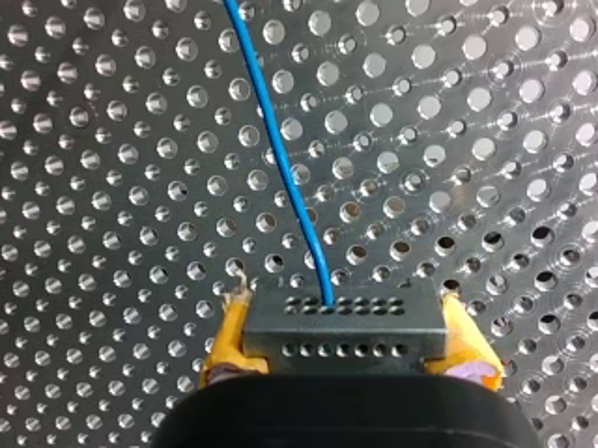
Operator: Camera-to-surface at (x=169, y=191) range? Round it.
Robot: 27cm
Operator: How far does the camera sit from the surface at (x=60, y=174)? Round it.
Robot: 28cm
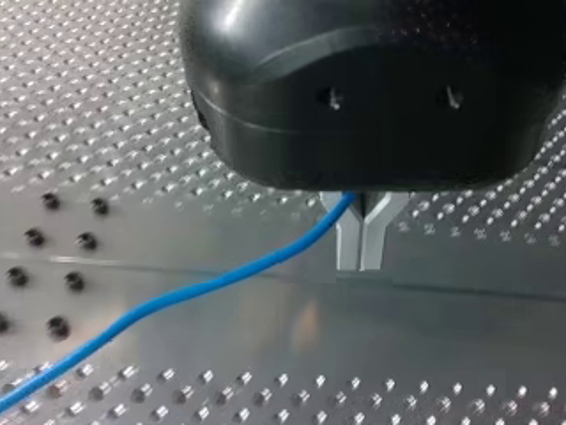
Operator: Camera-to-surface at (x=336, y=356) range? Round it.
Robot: 30cm
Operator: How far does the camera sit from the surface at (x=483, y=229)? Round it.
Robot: 39cm
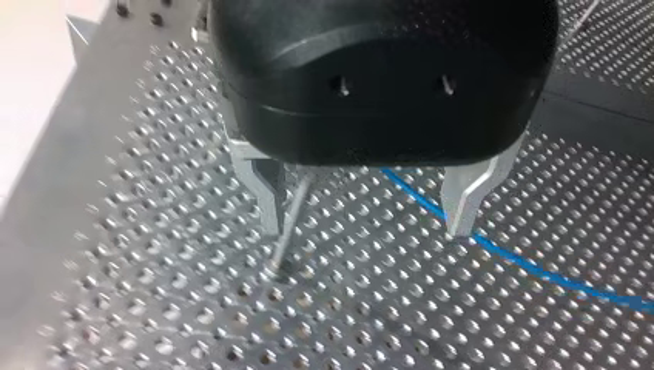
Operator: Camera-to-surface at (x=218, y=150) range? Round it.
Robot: 36cm
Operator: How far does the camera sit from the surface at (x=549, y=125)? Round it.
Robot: 48cm
